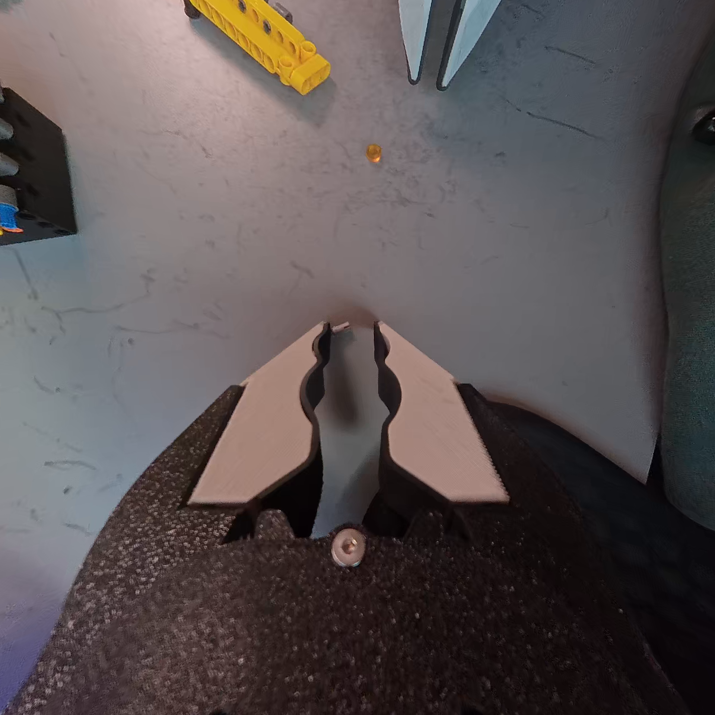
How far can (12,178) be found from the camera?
0.430 ft

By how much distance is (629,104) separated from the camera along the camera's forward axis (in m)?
0.16

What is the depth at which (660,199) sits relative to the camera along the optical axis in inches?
6.10

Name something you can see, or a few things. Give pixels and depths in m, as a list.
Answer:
- yellow beam panel [267,38]: 0.146 m
- grey table [193,270]: 0.156 m
- tiny grey pin [342,327]: 0.153 m
- small orange round stud [373,152]: 0.156 m

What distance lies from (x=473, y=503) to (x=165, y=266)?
174 millimetres

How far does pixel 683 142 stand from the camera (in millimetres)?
146

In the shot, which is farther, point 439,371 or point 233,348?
point 233,348

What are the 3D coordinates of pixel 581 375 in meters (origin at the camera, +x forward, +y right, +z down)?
(0.155, 0.116, 0.010)

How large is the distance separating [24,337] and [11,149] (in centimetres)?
8.6

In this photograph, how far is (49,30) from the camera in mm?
158

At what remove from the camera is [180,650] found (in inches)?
1.61

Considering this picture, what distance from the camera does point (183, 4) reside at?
159 mm

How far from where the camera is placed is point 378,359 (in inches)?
5.37

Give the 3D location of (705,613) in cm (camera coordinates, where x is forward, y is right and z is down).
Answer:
(13.2, 15.3, 11.3)

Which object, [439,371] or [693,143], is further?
[693,143]

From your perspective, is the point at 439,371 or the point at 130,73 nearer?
the point at 439,371

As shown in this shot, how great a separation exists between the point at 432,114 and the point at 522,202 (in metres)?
0.07

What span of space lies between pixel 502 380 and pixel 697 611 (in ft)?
0.42
